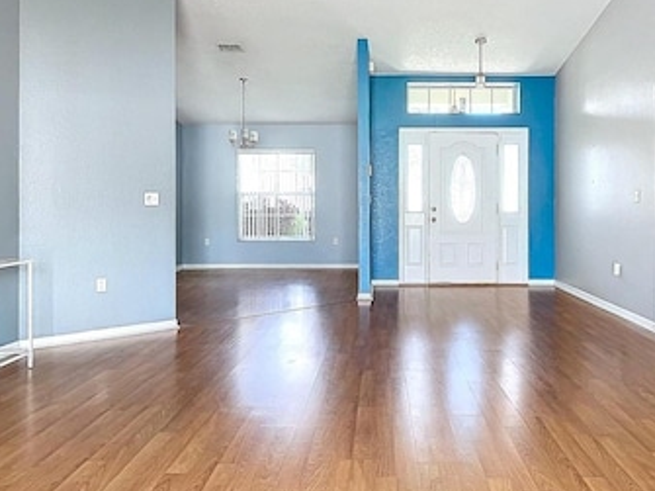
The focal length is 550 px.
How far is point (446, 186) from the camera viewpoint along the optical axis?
7166mm

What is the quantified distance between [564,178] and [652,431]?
15.0 ft

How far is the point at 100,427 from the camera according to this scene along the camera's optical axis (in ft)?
9.94

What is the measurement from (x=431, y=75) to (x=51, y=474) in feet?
19.8

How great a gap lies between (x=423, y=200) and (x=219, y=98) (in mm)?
3383

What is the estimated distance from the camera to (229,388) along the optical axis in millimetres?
3541

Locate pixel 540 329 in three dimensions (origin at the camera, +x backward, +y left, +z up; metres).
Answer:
(-4.77, -1.89, -0.73)

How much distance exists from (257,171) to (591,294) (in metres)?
5.67

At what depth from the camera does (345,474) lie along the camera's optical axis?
2.38 m

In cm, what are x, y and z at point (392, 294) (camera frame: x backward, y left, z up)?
(-679, -82, -57)

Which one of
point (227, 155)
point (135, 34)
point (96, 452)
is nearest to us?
point (96, 452)

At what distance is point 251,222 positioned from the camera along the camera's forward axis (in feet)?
31.1

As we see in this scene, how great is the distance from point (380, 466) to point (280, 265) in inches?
281

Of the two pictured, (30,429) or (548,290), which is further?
(548,290)

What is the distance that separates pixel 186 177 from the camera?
945 cm

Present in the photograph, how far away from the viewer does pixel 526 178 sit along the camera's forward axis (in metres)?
7.04

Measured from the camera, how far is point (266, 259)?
9.52 meters

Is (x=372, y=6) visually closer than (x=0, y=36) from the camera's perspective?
No

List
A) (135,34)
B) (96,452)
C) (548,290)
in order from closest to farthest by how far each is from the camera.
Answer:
(96,452) < (135,34) < (548,290)

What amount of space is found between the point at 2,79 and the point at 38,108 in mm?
314

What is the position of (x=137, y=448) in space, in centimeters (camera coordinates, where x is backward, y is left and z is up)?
(-275, 84, -91)

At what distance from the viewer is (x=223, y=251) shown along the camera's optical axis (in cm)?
958

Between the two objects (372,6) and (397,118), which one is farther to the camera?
(397,118)
